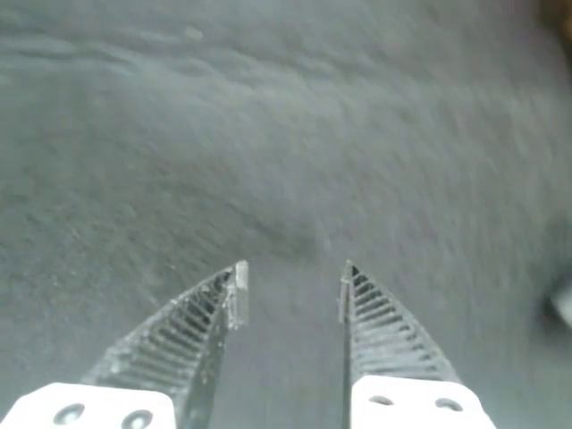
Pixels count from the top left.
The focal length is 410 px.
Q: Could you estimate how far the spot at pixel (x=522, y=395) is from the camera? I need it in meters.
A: Around 0.139 m.
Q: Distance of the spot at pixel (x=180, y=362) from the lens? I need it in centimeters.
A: 8.5 cm from the camera.
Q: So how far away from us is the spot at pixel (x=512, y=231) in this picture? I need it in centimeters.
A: 13.5 cm from the camera.
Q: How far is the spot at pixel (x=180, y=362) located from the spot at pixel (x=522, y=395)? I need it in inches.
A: The distance is about 4.8 in.
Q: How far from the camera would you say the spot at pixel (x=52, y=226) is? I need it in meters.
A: Somewhere near 0.137 m.
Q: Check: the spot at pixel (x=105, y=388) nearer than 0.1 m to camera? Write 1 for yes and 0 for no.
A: 1
